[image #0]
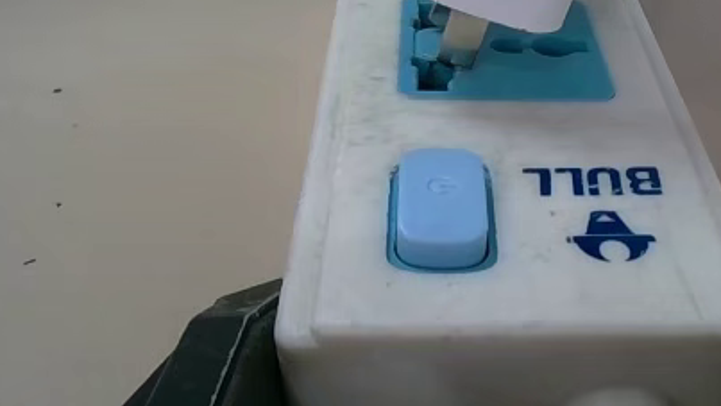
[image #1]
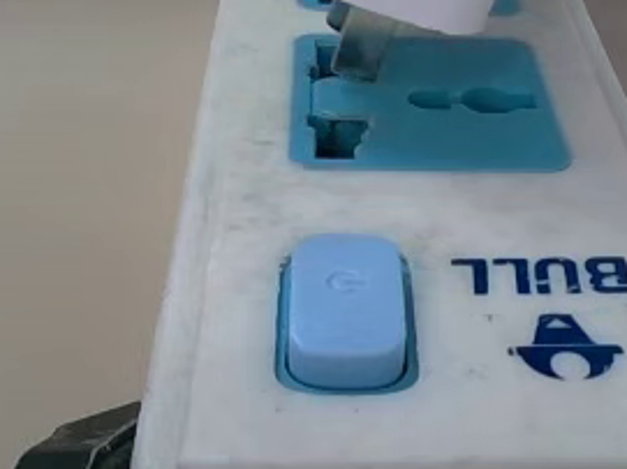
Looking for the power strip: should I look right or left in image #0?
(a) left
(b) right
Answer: b
